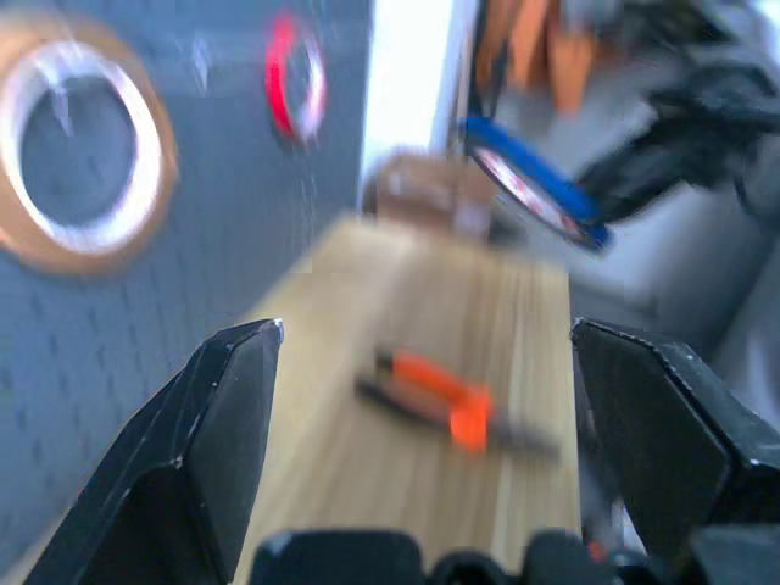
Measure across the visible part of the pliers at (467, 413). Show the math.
Actual span ~ 15.2 cm
Edges: (375, 367), (555, 457)
Apparent span = sqrt((555 - 375)**2 + (457 - 367)**2) = 201 px
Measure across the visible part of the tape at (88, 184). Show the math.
Actual span ~ 10.7 cm
Edges: (88, 23), (88, 272)
Apparent span = 272 - 23 = 249 px
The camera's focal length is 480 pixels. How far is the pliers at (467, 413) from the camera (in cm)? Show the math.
Distance = focal length * actual span / apparent span = 480 * 15.2 / 201 = 36.3 cm
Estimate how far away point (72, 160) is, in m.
0.21
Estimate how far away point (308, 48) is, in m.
0.40
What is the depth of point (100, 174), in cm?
22.8
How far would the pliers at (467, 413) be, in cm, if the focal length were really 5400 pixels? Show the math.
Distance = focal length * actual span / apparent span = 5400 * 15.2 / 201 = 408.4 cm
